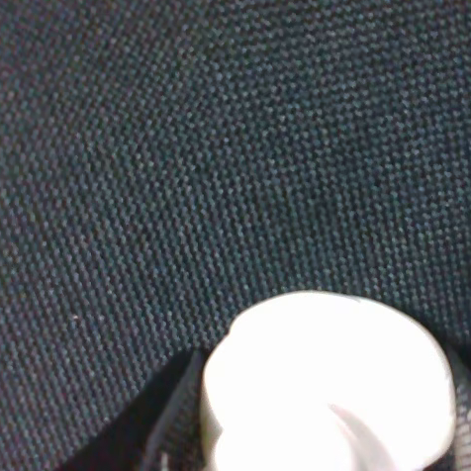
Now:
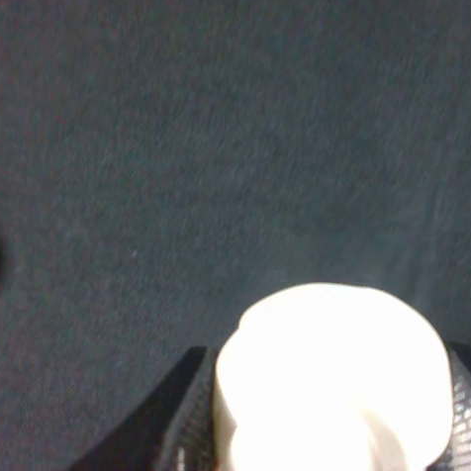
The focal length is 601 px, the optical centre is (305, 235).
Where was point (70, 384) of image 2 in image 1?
out of view
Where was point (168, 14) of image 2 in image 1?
out of view
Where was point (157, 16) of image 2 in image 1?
out of view
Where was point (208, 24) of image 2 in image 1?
out of view
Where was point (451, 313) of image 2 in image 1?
out of view
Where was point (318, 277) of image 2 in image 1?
out of view
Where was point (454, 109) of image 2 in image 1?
out of view
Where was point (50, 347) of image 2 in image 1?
out of view
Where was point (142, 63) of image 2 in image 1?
out of view
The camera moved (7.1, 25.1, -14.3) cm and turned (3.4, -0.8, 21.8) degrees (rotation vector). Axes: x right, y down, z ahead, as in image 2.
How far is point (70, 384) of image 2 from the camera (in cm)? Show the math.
Match in image 1: out of view, so can't triangulate
Depth by eye ≈ 29.8 cm
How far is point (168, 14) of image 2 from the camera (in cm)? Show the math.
Match in image 1: out of view, so can't triangulate
Depth by eye ≈ 28.3 cm
